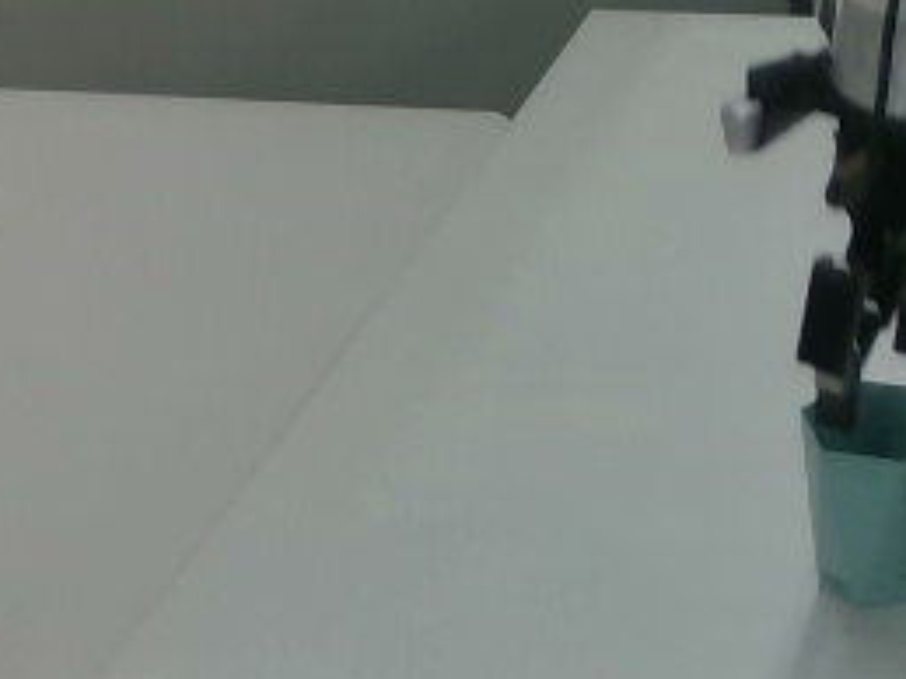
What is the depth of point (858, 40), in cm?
102.3
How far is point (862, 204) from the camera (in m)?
1.069
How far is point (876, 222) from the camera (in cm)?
106.9
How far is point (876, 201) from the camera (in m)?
1.063
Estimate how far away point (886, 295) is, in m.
1.090
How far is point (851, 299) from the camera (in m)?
1.060
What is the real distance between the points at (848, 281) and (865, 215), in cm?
3.9
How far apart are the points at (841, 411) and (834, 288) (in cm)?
7.9
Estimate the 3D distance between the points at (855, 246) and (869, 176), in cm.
3.6
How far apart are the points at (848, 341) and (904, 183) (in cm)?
8.2
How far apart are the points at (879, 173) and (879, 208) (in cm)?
1.8
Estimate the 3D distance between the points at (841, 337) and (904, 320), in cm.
12.5
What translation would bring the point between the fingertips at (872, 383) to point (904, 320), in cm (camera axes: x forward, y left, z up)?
2.1, -2.1, 3.7
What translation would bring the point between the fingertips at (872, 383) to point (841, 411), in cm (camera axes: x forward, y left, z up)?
-4.4, 2.5, -1.9
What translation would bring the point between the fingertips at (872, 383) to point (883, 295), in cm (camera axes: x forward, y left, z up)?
-7.0, 0.8, 3.8
